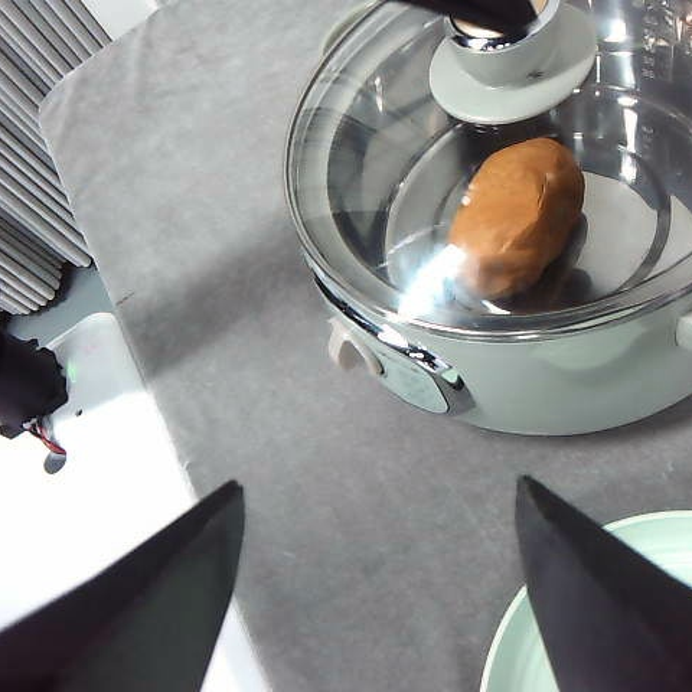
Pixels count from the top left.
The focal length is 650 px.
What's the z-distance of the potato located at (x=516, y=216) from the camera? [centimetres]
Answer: 32.0
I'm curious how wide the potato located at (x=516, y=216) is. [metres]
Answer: 0.064
